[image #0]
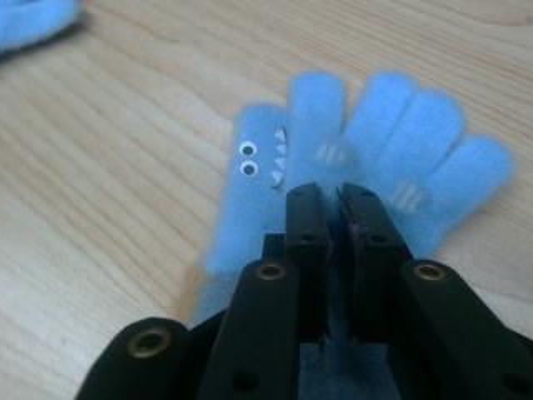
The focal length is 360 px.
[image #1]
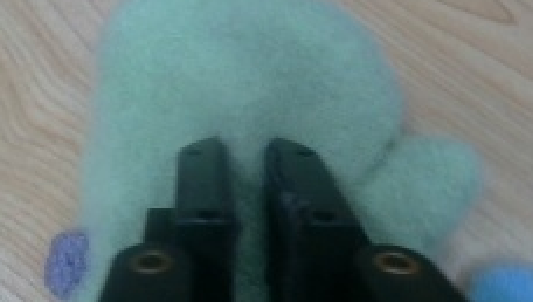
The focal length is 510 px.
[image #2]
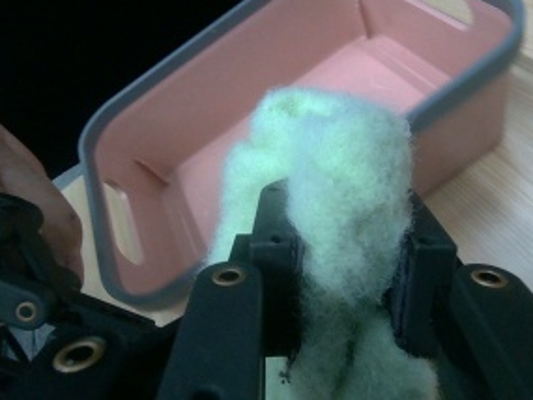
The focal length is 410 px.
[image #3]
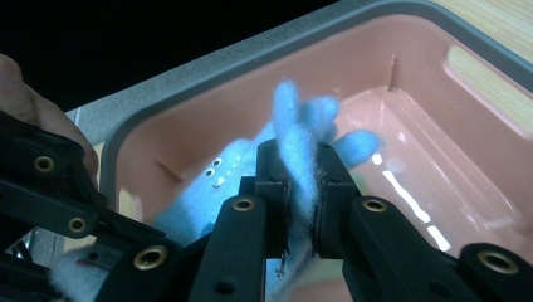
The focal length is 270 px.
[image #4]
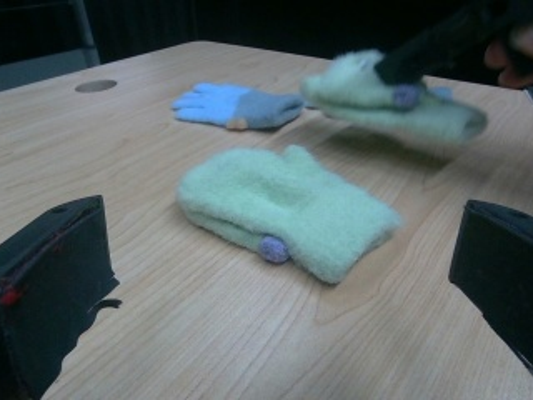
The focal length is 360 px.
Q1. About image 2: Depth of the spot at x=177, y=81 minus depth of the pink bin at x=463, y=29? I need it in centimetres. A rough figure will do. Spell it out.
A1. eight centimetres

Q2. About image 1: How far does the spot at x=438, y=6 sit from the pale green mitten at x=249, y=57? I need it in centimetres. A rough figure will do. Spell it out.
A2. seven centimetres

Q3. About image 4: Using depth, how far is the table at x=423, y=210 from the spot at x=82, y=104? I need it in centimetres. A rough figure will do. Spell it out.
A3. thirty-five centimetres

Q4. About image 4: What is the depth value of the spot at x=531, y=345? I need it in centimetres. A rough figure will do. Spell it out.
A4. seven centimetres

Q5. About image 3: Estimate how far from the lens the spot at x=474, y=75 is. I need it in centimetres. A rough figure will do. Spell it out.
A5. nineteen centimetres

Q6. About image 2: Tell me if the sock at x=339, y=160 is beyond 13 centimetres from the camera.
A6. no

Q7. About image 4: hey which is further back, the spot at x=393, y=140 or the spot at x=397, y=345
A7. the spot at x=393, y=140

